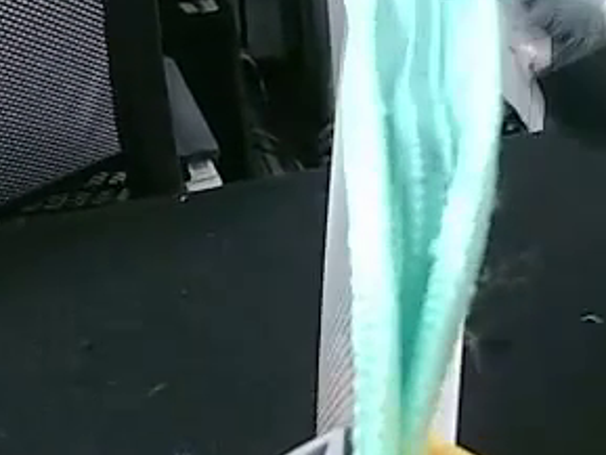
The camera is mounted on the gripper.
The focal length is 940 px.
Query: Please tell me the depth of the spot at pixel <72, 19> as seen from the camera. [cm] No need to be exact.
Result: Looks like 63cm.
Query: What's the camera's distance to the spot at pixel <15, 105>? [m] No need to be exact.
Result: Depth: 0.64m.
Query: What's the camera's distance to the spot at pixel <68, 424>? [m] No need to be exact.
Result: That's 0.40m.
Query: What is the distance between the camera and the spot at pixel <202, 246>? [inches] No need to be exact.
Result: Somewhere near 20in.
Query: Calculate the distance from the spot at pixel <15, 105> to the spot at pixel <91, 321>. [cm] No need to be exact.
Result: Somewhere around 23cm.
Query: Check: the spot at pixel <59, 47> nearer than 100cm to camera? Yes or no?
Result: yes
